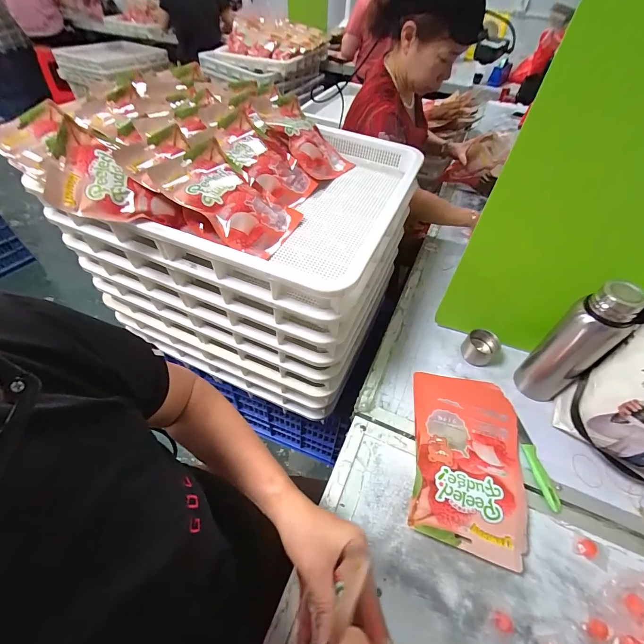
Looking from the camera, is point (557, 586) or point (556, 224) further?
point (556, 224)

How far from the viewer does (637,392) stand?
468 millimetres

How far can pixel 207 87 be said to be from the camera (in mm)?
709

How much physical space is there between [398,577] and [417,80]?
1053 millimetres

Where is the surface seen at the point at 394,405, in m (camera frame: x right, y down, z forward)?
(0.135, 0.155, 0.606)

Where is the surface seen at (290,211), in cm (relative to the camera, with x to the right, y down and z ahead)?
(-5.8, -20.2, 59.5)

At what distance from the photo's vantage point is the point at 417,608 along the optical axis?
1.384 feet

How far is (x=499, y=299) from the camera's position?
2.124ft

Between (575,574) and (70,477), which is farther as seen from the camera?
(575,574)

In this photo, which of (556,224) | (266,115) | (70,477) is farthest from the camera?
(266,115)

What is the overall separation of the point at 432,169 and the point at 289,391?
37.47 inches

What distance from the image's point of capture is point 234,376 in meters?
0.790

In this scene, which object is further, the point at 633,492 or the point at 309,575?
the point at 633,492

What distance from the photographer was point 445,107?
3.693 ft

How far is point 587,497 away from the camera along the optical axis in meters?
0.515

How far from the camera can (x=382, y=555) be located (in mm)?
455

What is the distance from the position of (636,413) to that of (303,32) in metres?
2.022

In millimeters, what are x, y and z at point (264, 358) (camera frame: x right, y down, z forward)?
(-115, 73, 652)

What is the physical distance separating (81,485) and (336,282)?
0.342 meters

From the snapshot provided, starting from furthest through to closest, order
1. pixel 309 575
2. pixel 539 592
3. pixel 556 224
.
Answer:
pixel 556 224 > pixel 539 592 > pixel 309 575

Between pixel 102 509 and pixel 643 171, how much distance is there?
70.5cm

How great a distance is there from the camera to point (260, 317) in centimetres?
56.0

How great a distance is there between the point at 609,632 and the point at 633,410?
11.09 inches
